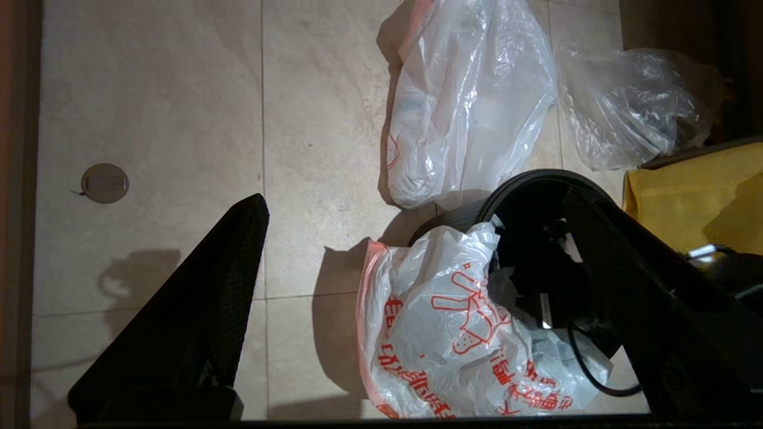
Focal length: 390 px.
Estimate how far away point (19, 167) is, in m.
0.51
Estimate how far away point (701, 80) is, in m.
0.81
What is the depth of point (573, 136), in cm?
83.5
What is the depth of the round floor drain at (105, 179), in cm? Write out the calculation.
True size ≈ 5.8 cm
Edge pixels: (105, 164), (105, 203)
Apparent size = 203 − 164 = 39 px
Distance from the camera = focal length × true size / apparent size = 390 × 5.8 / 39 = 58.0 cm
